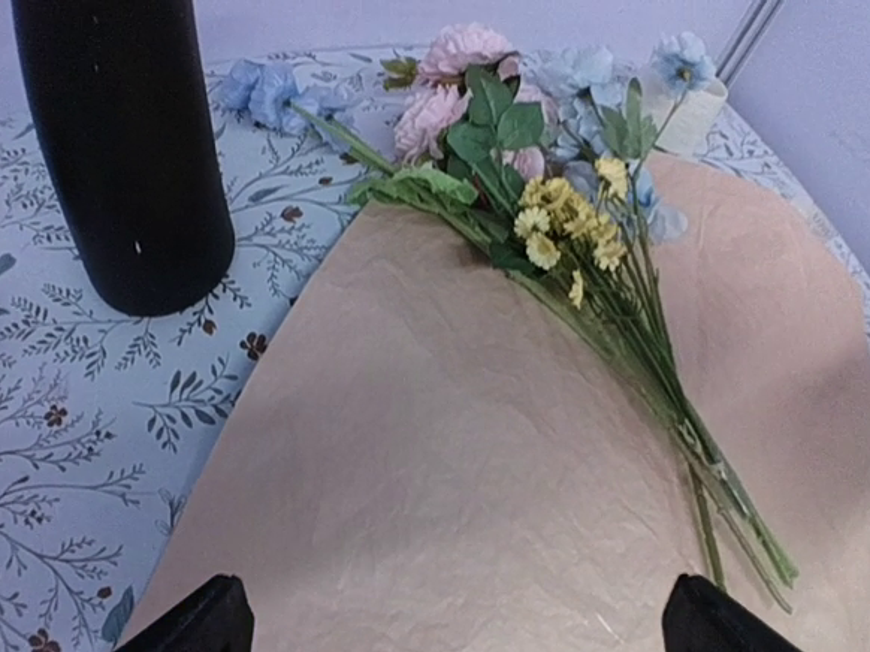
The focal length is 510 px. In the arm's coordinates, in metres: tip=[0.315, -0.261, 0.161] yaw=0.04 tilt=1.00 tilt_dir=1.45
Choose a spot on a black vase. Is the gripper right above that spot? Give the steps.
Black vase: pixel (112, 75)
Where the gripper would land: (376, 618)
Offset right in the image ≈ -0.136 m
Offset up in the image ≈ 0.159 m
Image right, in the arm's axes = (cos(yaw), sin(yaw)) = (cos(0.04), sin(0.04)) = (0.999, 0.040)
Image up, in the arm's axes = (-sin(yaw), cos(yaw)) = (-0.040, 0.999)
Move = offset right × image right + offset up × image up = -0.136 × (0.999, 0.040) + 0.159 × (-0.040, 0.999) = (-0.142, 0.153) m
Target = tip + move = (0.315, -0.261) + (-0.142, 0.153) = (0.173, -0.108) m
Distance to move = √((-0.142)² + 0.153²) = 0.209 m
Lined up (within 0.02 m)? 0.209 ≥ 0.02, so no
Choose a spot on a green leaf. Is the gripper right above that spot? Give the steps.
Green leaf: pixel (522, 123)
Where the gripper would land: (376, 618)
Offset right in the image ≈ 0.065 m
Offset up in the image ≈ 0.299 m
Image right, in the arm's axes = (cos(yaw), sin(yaw)) = (cos(0.04), sin(0.04)) = (0.999, 0.040)
Image up, in the arm's axes = (-sin(yaw), cos(yaw)) = (-0.040, 0.999)
Move = offset right × image right + offset up × image up = 0.065 × (0.999, 0.040) + 0.299 × (-0.040, 0.999) = (0.053, 0.301) m
Target = tip + move = (0.315, -0.261) + (0.053, 0.301) = (0.368, 0.040) m
Distance to move = √(0.053² + 0.301²) = 0.306 m
Lined up (within 0.02 m)? 0.306 ≥ 0.02, so no
